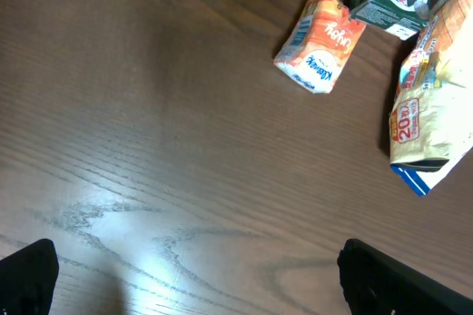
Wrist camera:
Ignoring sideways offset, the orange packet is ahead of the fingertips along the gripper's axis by 18.4 cm.
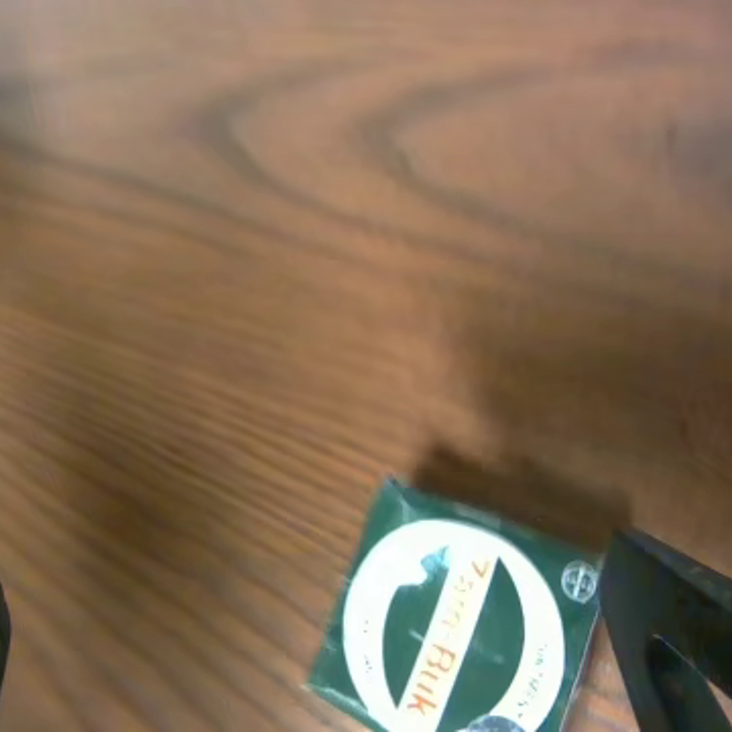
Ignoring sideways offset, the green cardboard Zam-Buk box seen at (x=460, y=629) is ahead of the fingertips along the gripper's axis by 5.1 cm.
